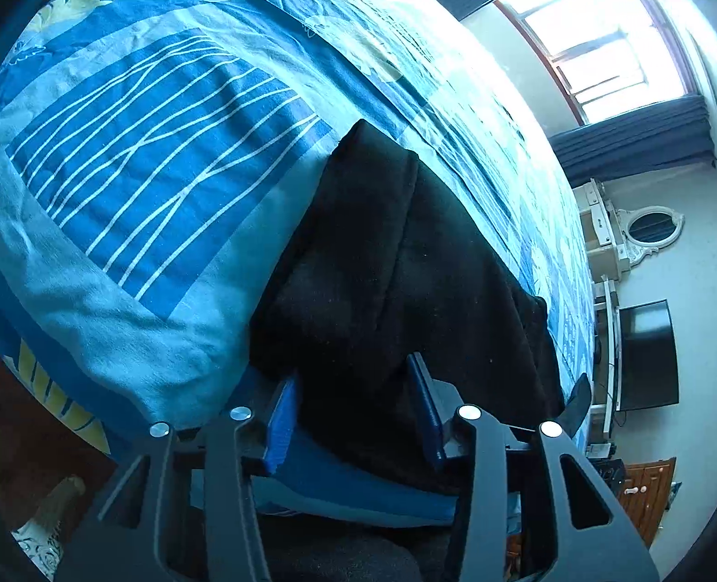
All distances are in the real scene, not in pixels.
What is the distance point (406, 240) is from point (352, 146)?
5.8cm

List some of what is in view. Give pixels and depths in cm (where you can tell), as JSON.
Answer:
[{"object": "blue patterned cover", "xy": [142, 168], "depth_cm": 8.8}, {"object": "television", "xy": [647, 354]}, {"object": "bright window", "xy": [598, 54]}]

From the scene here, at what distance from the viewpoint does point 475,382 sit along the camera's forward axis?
15.3cm

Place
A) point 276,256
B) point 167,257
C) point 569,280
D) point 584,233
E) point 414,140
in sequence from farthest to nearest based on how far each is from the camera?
point 584,233, point 569,280, point 414,140, point 276,256, point 167,257

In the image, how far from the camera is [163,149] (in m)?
0.095

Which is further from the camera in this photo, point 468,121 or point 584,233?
point 584,233

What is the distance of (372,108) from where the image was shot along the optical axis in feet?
0.642

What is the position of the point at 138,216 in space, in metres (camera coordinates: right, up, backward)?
(-0.090, 0.031, -0.086)

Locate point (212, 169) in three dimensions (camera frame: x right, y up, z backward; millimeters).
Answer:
(-69, 58, -111)

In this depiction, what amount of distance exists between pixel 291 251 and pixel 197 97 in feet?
0.344

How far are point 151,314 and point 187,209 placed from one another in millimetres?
47

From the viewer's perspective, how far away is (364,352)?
11.1cm

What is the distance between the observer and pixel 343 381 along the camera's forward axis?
0.107m

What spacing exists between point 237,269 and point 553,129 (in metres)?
3.291

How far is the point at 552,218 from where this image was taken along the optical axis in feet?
1.851

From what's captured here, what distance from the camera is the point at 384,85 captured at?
21.5 centimetres

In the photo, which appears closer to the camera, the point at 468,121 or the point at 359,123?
the point at 359,123

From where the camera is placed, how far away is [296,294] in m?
0.106
